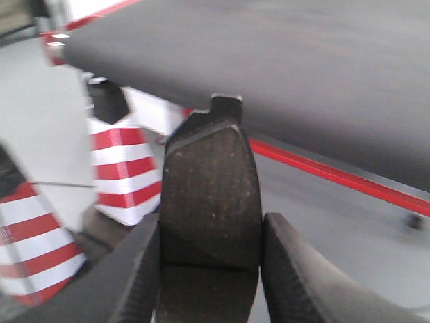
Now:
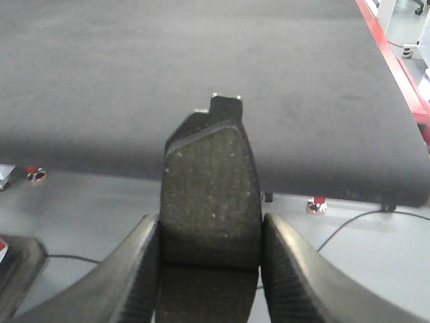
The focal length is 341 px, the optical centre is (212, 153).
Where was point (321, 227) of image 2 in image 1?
out of view
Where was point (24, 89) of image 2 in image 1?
[253, 62]
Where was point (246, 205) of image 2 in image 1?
moved
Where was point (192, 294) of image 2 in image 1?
moved
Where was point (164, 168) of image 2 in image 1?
moved
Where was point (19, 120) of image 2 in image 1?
[251, 88]
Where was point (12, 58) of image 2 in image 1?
[238, 33]
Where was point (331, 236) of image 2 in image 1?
out of view
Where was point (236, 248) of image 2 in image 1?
moved
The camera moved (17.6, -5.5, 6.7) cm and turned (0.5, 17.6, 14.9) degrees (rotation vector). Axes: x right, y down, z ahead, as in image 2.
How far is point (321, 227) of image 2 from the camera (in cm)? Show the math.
Match in image 1: out of view, so can't triangulate
Estimated depth ≈ 146.9 cm
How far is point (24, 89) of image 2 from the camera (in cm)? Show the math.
Match in image 1: (253, 62)
Lens distortion: small
Without the rotation = (253, 62) rotated by (-0.5, -17.6, -14.9) degrees = (123, 69)
Parallax in x = 123 − 24 = 99 px
Pixels from centre = 123 − 212 = -89 px
Depth = (focal length × move right − pixels from centre × move ahead) ÷ parallax = (341 × 17.6 − (-89) × 6.7) ÷ 99 = (6001.6 − (-596.3)) ÷ 99 = 6597.9 ÷ 99 = 66.6 cm
